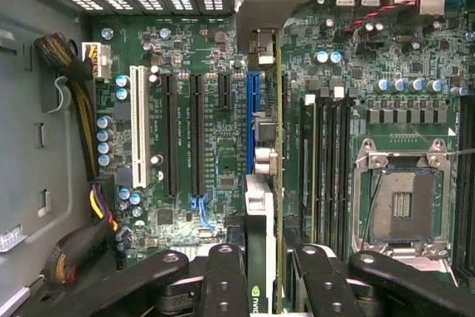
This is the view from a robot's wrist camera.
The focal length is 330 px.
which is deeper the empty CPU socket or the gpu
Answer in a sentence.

The farther one is the empty CPU socket.

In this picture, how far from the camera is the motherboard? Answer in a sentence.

I'd say 24.3cm.

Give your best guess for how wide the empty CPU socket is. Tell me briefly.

Roughly 7.7cm.

